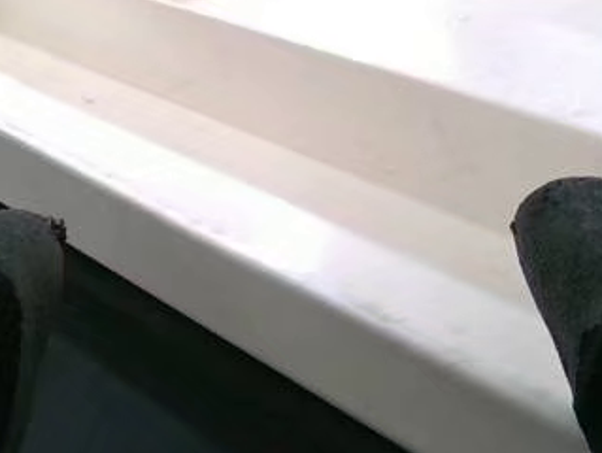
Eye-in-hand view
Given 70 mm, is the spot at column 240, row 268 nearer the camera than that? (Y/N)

N

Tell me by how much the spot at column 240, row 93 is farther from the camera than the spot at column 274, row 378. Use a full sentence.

The depth offset of the spot at column 240, row 93 relative to the spot at column 274, row 378 is 27 mm.

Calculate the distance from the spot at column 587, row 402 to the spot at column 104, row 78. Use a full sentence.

The distance of the spot at column 587, row 402 from the spot at column 104, row 78 is about 164 mm.

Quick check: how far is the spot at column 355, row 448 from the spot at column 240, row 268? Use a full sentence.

The spot at column 240, row 268 lies at a distance from the spot at column 355, row 448 of about 42 mm.

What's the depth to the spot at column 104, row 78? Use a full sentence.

From the lens, the spot at column 104, row 78 is about 212 mm away.

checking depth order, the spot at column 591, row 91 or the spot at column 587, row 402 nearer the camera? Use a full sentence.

The nearer to the camera, of the spot at column 591, row 91 and the spot at column 587, row 402, is the spot at column 587, row 402.

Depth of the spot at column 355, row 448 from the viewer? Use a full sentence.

The estimated depth of the spot at column 355, row 448 from the camera is 140 mm.

